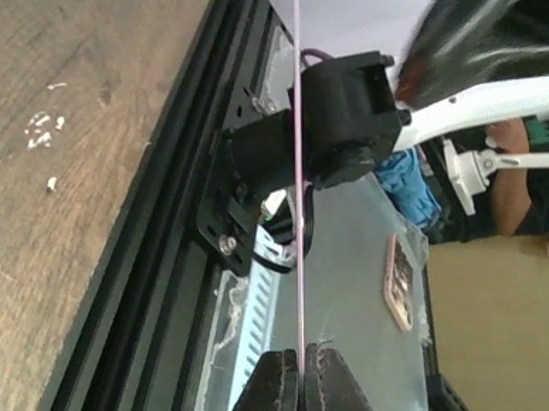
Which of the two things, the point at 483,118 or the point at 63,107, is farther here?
the point at 483,118

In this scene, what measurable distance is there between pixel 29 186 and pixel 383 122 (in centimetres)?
23.2

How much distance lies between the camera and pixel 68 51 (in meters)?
0.357

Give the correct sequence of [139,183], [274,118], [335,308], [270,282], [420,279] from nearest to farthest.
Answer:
[139,183], [274,118], [270,282], [335,308], [420,279]

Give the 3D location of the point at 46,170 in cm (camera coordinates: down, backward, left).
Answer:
(-1.9, -31.2, 12.6)

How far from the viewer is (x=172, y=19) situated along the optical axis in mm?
484

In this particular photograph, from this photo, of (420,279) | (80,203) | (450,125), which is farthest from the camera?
(420,279)

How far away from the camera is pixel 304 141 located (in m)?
0.419

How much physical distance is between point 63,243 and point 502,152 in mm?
1284

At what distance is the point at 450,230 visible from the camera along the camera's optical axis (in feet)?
4.919

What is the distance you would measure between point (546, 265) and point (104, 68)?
3280 mm

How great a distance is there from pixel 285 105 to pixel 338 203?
0.463ft

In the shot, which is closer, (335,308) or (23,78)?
(23,78)

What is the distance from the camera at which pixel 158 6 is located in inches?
18.46

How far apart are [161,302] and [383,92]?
21.2 cm

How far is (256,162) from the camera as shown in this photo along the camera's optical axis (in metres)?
0.451

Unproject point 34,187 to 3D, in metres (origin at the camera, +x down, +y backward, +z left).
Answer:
(-0.010, -0.302, 0.128)

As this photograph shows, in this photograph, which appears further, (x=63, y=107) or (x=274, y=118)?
(x=274, y=118)

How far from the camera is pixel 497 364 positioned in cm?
279.9

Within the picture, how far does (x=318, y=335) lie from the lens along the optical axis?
0.533 m

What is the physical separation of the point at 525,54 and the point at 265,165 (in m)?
0.331

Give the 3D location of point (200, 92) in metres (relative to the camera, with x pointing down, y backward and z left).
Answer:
(-0.098, -0.482, 0.064)

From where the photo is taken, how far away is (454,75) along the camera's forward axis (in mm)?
101
